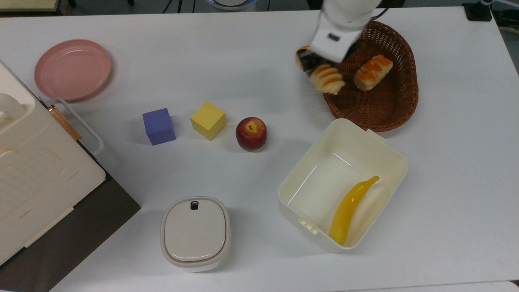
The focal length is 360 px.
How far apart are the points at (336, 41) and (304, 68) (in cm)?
16.0
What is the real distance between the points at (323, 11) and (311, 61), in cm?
17.1
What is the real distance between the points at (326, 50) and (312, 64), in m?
0.159
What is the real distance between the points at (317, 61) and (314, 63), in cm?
1.3
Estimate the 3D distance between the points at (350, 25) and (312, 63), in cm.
18.8
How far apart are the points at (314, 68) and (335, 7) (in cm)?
20.6
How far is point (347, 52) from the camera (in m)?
0.799
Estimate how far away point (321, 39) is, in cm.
64.2
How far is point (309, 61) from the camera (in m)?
0.808
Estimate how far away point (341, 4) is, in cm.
59.6
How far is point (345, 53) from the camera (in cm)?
64.1
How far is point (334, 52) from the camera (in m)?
0.641
